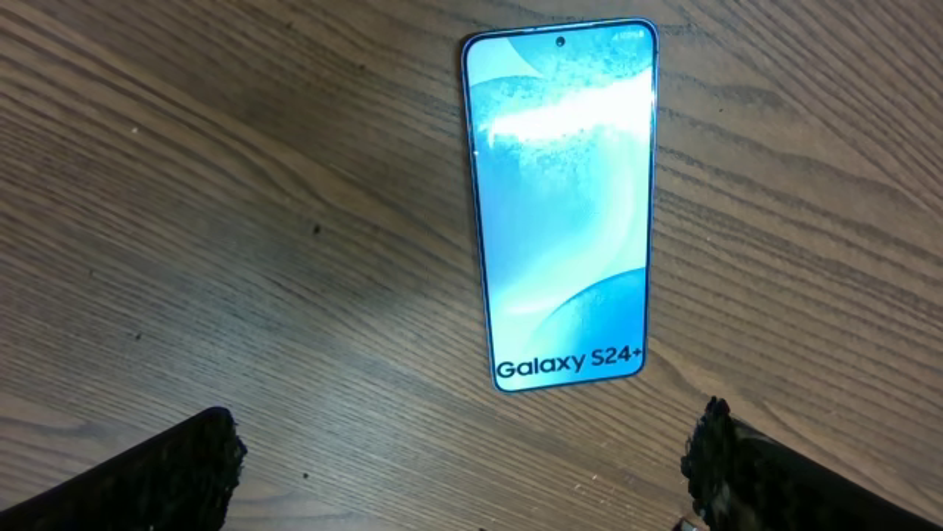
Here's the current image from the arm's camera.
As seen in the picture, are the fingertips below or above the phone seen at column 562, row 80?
The fingertips appear below the phone seen at column 562, row 80 in the picture.
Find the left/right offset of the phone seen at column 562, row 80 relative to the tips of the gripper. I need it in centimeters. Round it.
The lateral move that lines the hand up with the phone seen at column 562, row 80 is 3 centimeters right.
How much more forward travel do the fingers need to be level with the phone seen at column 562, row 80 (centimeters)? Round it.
Moving straight along its axis, the tool tip reaches the level of the phone seen at column 562, row 80 after 12 centimeters.
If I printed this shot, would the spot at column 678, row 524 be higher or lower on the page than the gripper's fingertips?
The spot at column 678, row 524 is lower in the shot.
